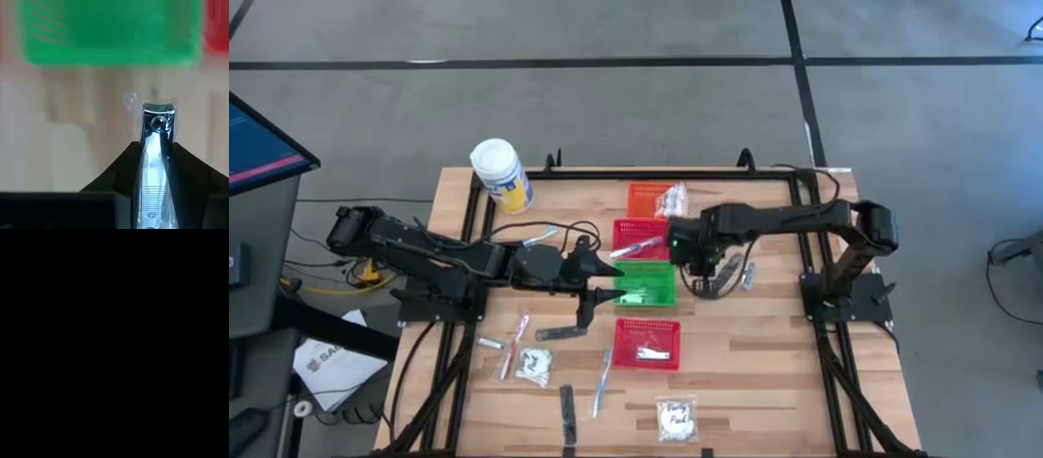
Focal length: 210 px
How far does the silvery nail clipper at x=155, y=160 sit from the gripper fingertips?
1.4 cm

